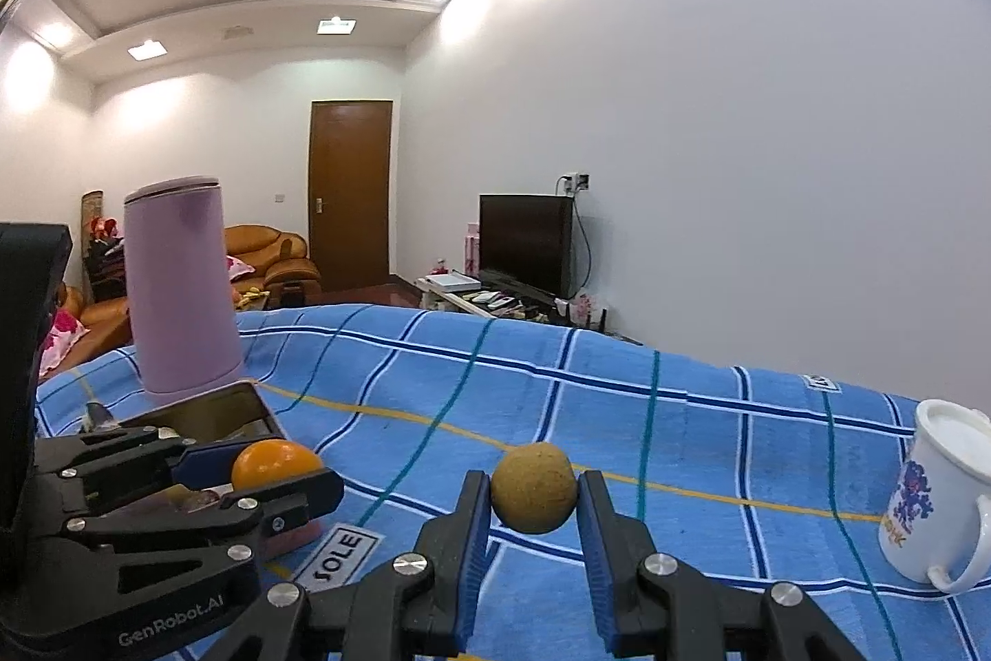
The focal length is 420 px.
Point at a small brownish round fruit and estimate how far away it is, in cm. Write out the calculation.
Location: (534, 491)
Edges: (534, 443), (534, 533)
Size in the image = 533 − 443 = 90 px
Actual size ≈ 2.6 cm
Depth = focal length × actual size / size in the image = 420 × 2.6 / 90 = 12.1 cm
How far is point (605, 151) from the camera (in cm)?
158.5
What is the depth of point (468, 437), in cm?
30.7
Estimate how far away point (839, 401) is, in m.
0.28
